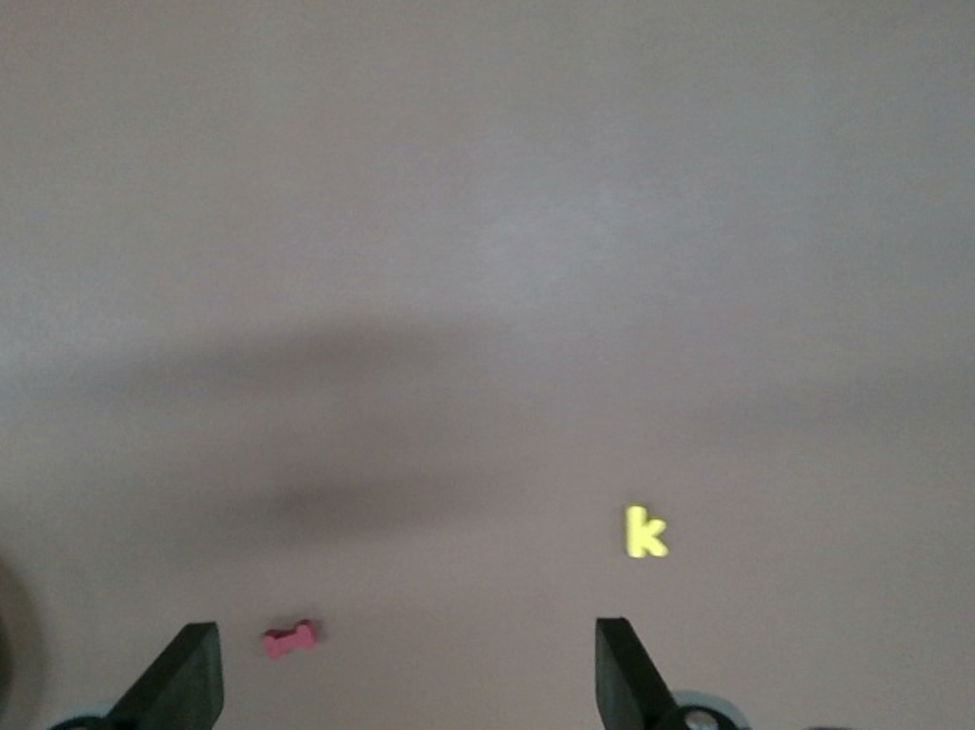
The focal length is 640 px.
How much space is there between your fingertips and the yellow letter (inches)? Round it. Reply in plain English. Around 10 in, I'd say.
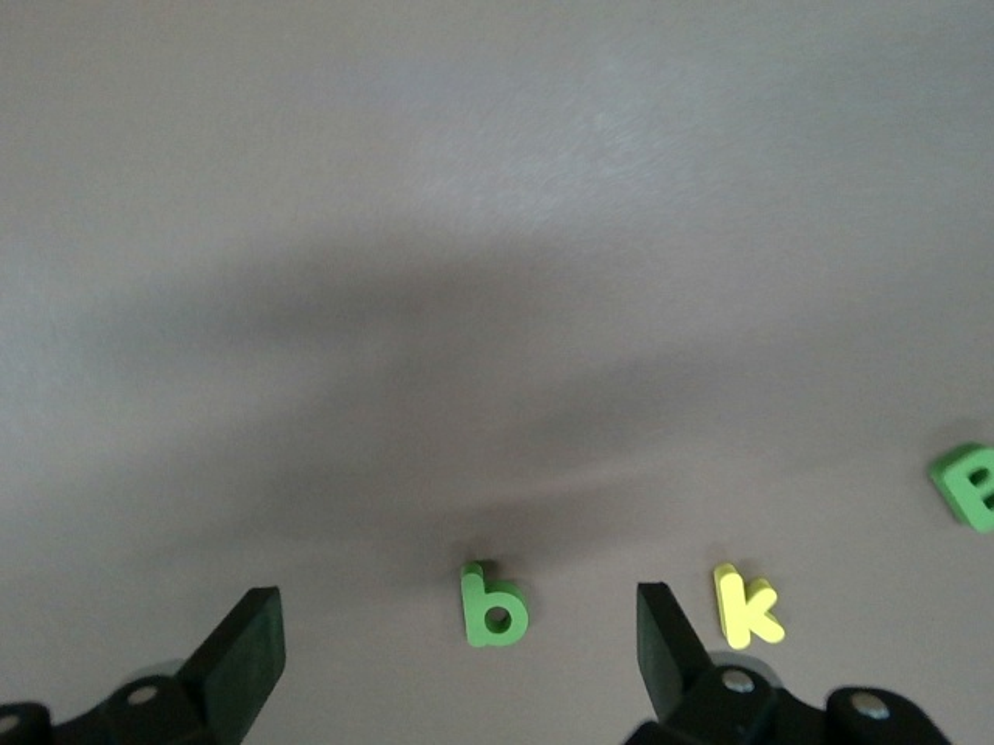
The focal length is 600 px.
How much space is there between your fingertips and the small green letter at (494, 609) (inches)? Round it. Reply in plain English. Around 3 in, I'd say.
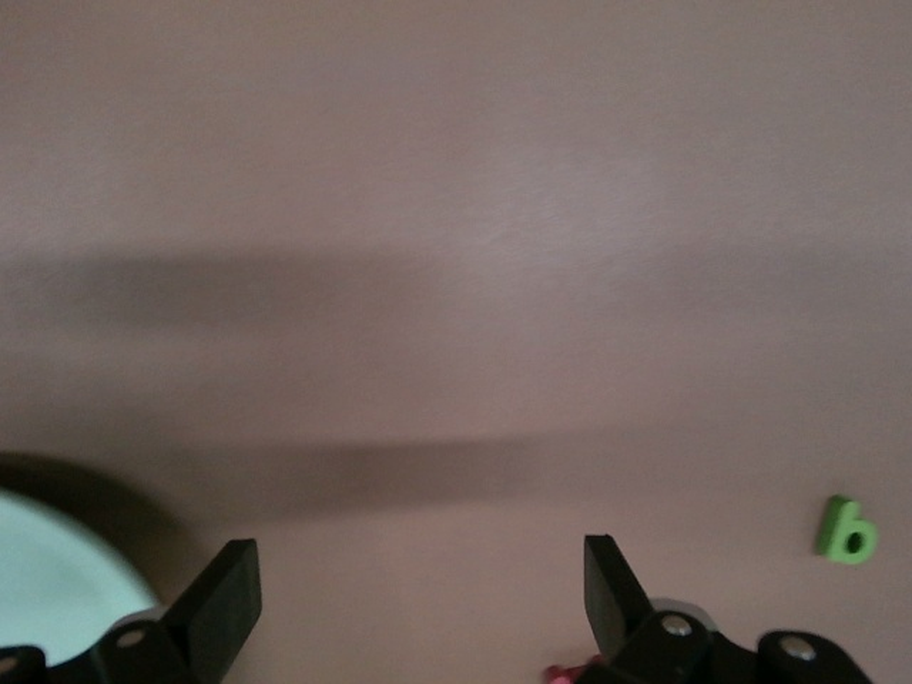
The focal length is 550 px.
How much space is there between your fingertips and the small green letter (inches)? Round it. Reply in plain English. Around 10 in, I'd say.
